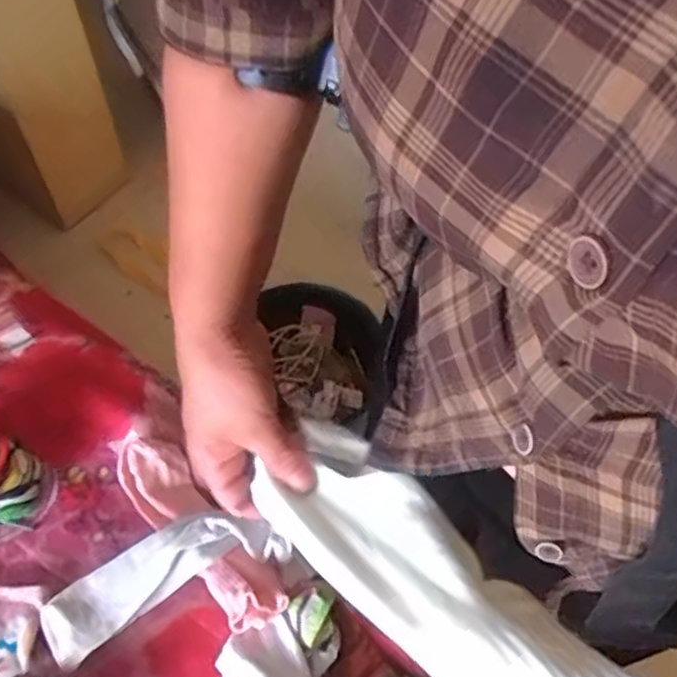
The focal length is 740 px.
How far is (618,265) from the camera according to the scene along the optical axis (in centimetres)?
16.6

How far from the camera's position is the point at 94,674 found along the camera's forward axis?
0.603 m

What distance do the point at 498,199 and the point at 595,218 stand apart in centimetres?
2.6

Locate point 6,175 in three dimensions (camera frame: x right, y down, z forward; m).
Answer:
(-0.642, -0.310, 1.485)

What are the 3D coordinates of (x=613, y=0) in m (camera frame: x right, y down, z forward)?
(0.057, -0.069, 0.159)

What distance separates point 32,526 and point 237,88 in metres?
0.485

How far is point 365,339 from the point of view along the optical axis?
119.9 cm

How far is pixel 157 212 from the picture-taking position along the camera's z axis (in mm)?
1635

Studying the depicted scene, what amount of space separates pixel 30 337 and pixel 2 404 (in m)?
0.083

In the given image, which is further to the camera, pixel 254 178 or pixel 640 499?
pixel 254 178

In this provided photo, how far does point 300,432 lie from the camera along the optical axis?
41.7 centimetres

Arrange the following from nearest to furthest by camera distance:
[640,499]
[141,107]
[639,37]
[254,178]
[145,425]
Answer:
1. [639,37]
2. [640,499]
3. [254,178]
4. [145,425]
5. [141,107]

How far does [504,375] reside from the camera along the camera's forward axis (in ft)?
0.897

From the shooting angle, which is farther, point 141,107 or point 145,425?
point 141,107

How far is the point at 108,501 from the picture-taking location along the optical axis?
0.692 meters

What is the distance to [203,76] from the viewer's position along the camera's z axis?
1.152ft

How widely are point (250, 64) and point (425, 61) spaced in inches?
6.79

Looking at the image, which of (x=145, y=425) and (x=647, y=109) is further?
(x=145, y=425)

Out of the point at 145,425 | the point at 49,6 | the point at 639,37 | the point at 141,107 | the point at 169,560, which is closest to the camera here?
the point at 639,37

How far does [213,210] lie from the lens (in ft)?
1.200

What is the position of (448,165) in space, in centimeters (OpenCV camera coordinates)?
(2.8, -4.4, 19.4)

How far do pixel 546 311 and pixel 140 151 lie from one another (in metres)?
1.522

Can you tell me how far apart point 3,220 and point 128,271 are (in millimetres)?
280
